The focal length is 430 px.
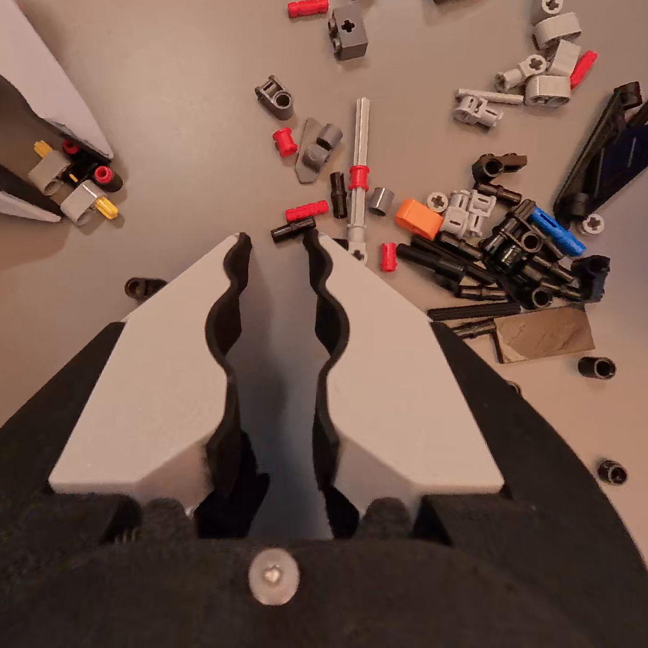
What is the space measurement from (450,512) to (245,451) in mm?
97

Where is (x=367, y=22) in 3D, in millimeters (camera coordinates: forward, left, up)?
(157, -16, 118)

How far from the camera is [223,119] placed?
0.15 m

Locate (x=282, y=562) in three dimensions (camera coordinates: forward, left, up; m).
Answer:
(0.055, 0.006, -0.028)

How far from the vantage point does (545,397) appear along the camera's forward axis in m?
0.16

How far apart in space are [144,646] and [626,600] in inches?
2.18

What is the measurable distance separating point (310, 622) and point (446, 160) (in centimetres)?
15.1

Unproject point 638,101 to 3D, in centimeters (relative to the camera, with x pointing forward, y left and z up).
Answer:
(15.8, -11.0, 8.1)

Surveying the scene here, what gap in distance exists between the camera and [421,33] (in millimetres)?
159

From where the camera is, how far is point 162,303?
0.312 ft

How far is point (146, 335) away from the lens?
0.284ft

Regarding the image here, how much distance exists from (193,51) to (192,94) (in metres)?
0.02

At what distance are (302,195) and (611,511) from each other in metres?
0.12

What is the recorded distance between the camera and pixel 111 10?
0.15m

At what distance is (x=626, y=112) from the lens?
16.5cm

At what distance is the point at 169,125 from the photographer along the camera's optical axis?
0.15 m

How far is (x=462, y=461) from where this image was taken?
7.2 centimetres
